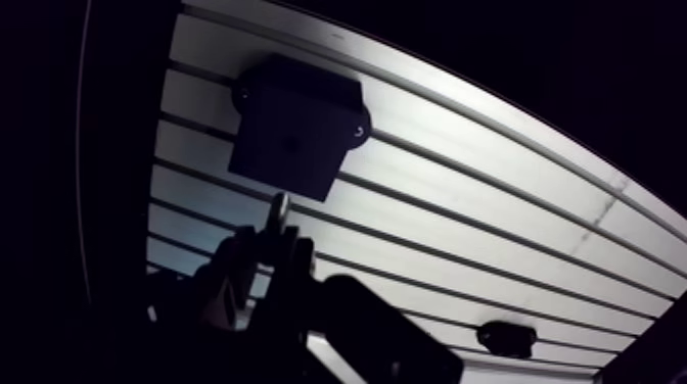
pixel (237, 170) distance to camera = 27.2 cm
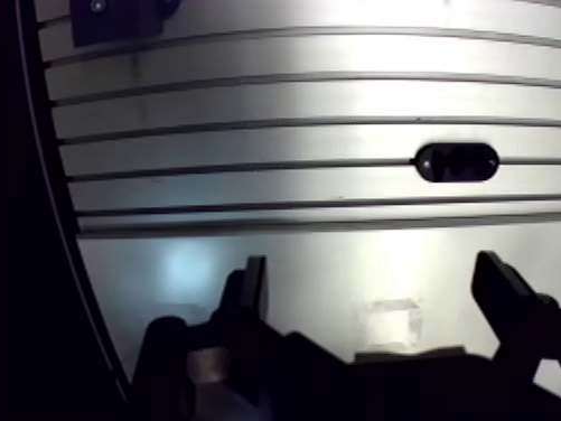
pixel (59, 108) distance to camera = 46.7 cm
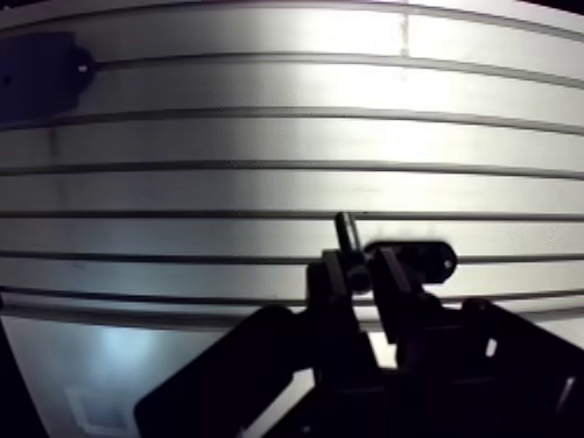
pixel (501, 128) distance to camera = 40.2 cm
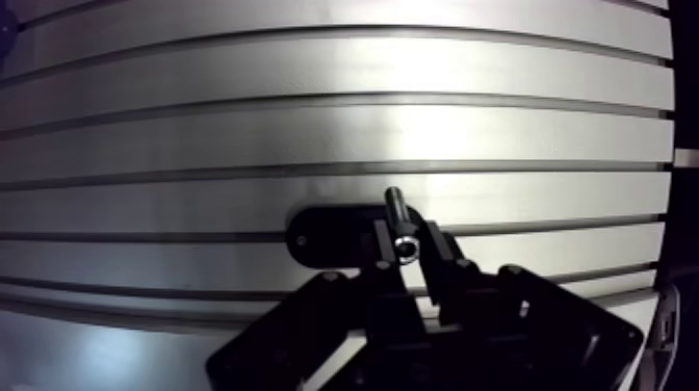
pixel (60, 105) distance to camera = 27.7 cm
